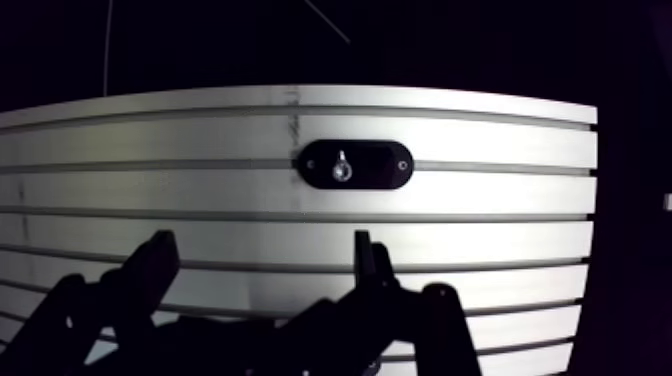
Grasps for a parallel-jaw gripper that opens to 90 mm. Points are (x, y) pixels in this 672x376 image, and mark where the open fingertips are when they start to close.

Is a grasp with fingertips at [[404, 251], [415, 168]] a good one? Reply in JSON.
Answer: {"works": false, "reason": "finger_hits_object"}

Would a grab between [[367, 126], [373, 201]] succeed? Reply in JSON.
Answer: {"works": true}

